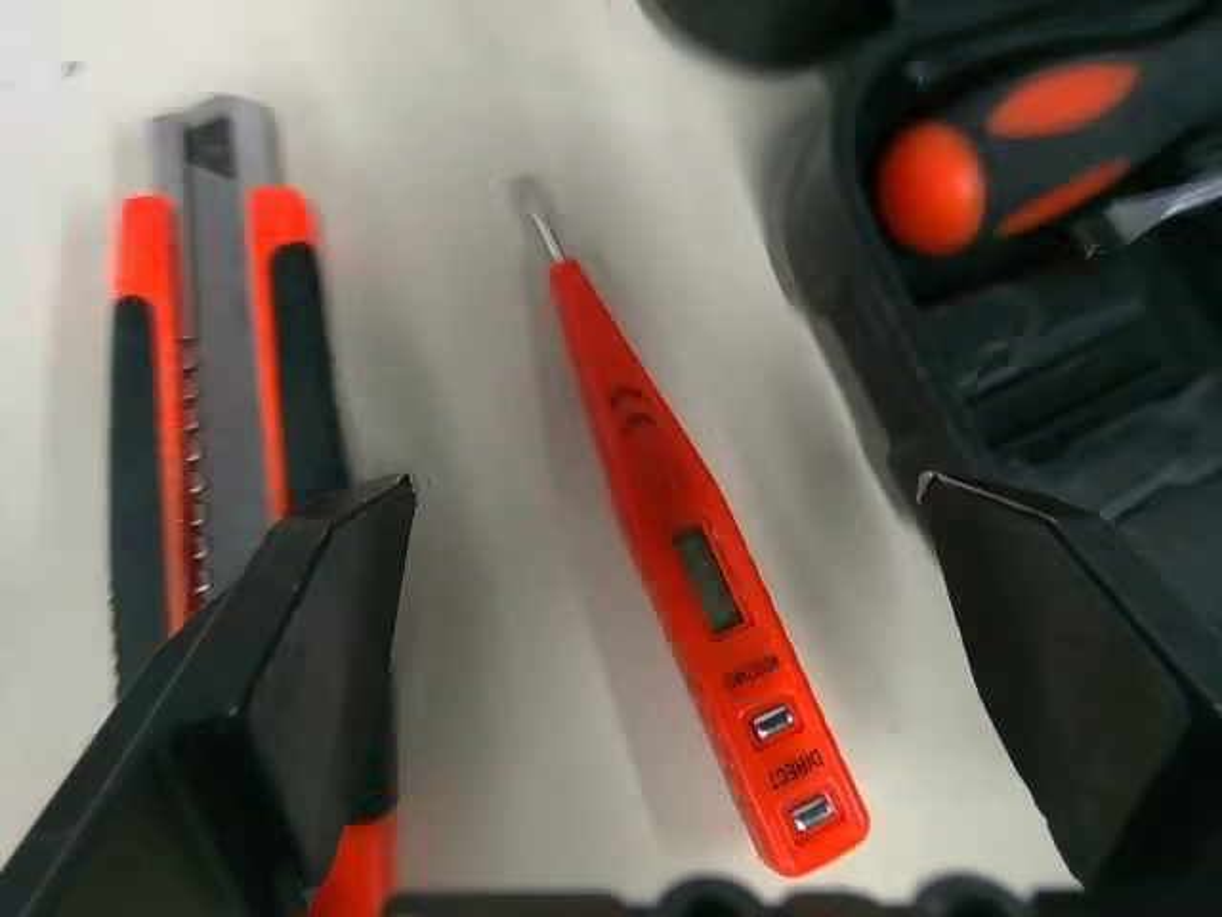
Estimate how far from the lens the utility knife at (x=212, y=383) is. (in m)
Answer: 0.113 m.
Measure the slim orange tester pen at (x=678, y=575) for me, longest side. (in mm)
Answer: 114 mm.
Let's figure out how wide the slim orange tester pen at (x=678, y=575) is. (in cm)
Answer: 1.7 cm.
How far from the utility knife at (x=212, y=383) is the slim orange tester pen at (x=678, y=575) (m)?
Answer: 0.076 m.
